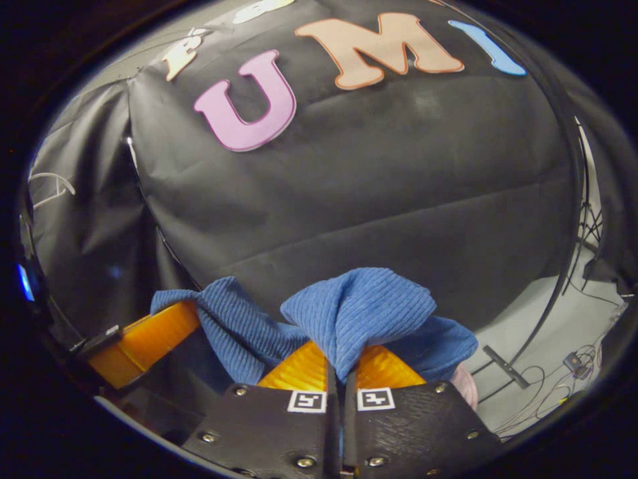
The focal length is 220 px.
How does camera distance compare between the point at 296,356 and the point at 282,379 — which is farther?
the point at 296,356

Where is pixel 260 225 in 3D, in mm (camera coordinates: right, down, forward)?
(-148, -39, 524)

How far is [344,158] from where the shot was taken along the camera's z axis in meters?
0.418

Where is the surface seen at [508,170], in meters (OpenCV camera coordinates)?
(0.446, -0.196, 0.332)

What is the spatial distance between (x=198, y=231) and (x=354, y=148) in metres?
0.502

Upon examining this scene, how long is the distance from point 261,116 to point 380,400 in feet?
1.802

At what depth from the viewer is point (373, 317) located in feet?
0.344

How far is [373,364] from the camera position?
0.093 metres

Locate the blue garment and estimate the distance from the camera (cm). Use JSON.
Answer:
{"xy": [363, 309], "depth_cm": 10.9}

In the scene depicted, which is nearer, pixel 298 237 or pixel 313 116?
pixel 313 116

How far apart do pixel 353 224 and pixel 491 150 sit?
397 mm

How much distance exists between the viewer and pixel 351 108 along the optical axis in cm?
36.3

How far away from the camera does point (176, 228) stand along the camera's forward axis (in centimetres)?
57.4

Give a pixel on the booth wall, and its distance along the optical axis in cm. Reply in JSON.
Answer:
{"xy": [390, 179], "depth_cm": 41.8}

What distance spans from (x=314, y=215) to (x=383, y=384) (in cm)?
43.8

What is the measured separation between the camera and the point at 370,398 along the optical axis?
0.059 meters

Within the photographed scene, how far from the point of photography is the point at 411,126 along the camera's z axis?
0.354 meters

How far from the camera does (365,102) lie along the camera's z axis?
349 millimetres

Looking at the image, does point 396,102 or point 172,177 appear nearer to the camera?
point 396,102
